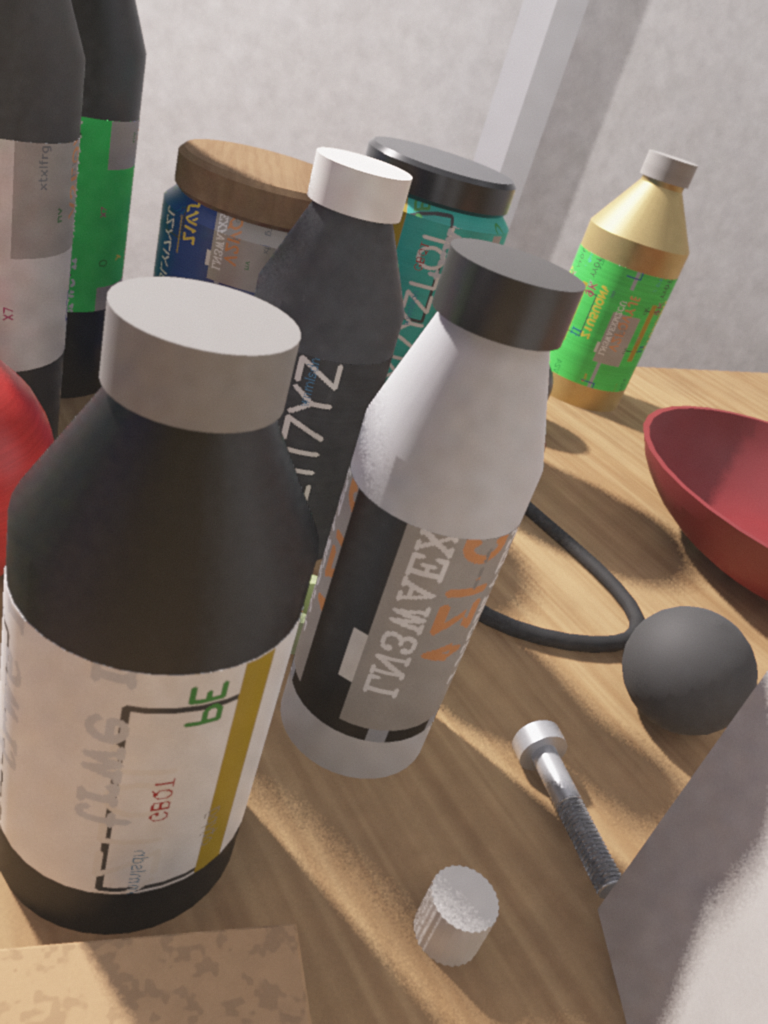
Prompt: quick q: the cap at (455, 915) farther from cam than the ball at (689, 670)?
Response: No.

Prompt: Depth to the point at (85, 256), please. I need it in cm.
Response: 32.0 cm.

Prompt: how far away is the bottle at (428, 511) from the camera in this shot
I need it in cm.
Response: 17.6 cm.

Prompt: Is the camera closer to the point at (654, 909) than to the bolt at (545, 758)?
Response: Yes.

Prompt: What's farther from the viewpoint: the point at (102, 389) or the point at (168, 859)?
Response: The point at (168, 859).

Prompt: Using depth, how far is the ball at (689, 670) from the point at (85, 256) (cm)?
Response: 27.2 cm.

